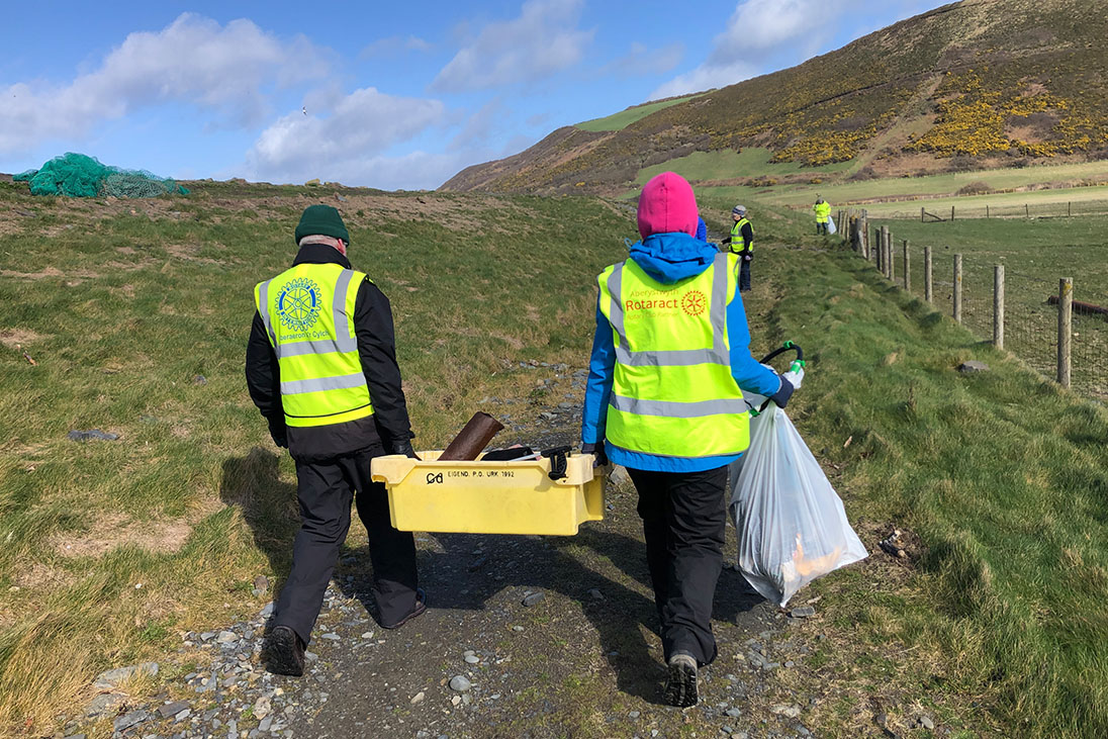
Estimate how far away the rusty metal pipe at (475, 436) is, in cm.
389.8
